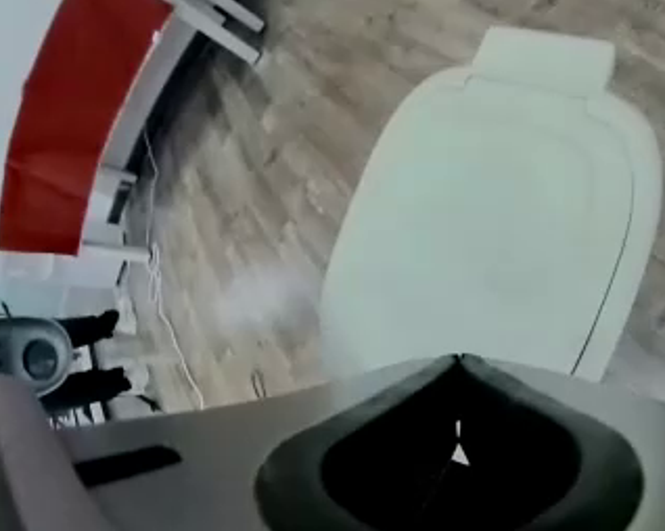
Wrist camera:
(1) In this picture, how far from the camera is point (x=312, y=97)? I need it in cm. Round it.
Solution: roughly 93cm
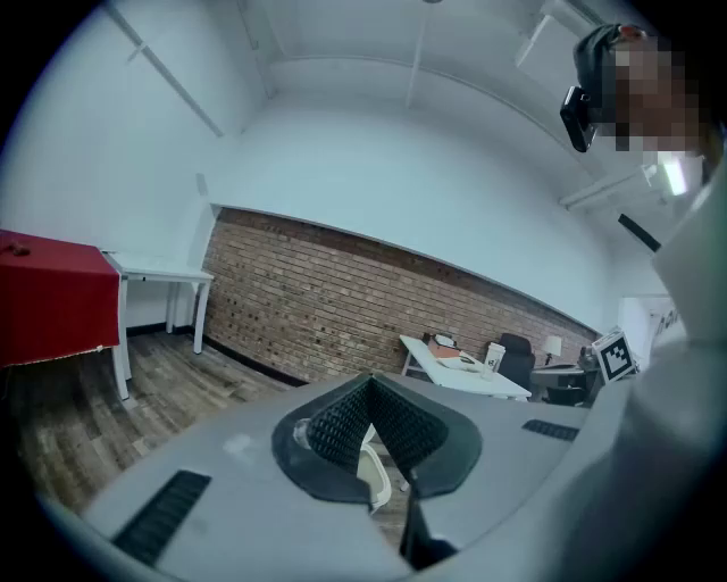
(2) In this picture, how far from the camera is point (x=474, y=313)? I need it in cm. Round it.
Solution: roughly 142cm
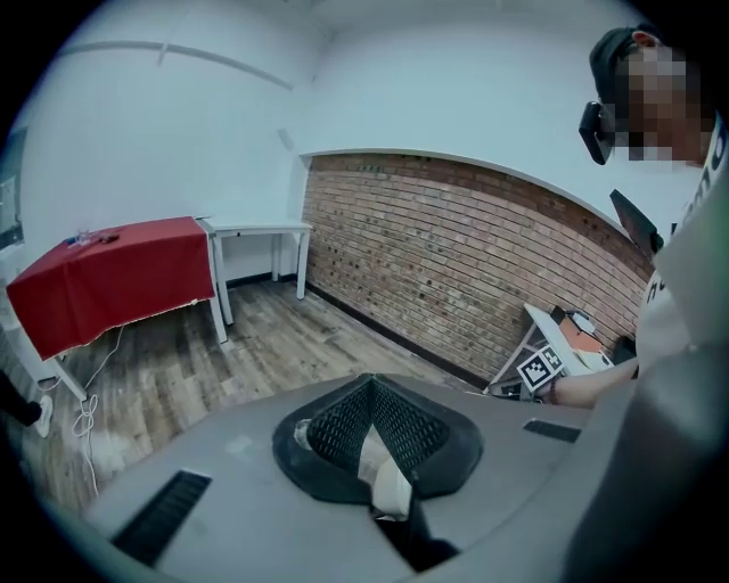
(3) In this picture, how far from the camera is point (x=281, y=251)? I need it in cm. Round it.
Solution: roughly 178cm
